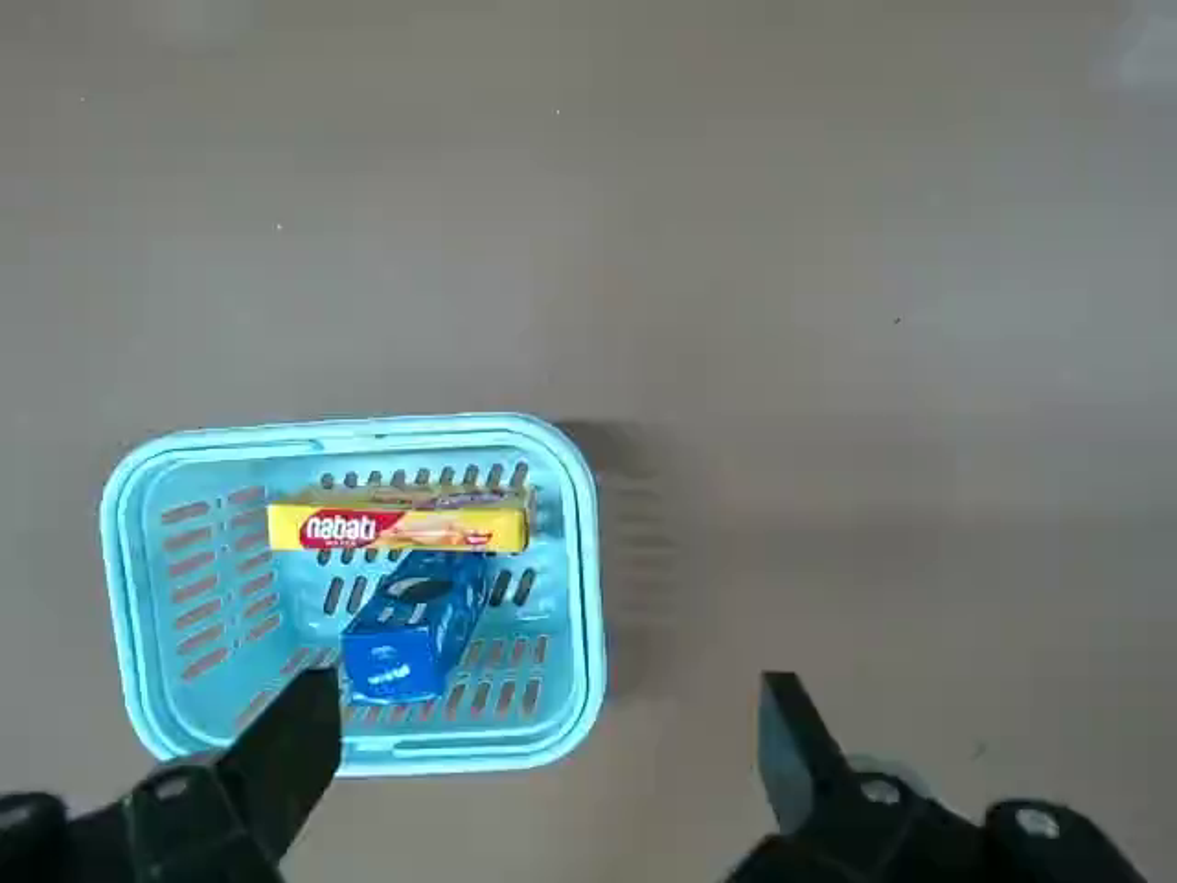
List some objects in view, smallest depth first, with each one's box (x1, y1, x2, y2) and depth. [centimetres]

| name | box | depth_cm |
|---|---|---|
| blue box | [342, 550, 489, 705] | 46.2 |
| light blue plastic basket | [101, 414, 607, 776] | 53.8 |

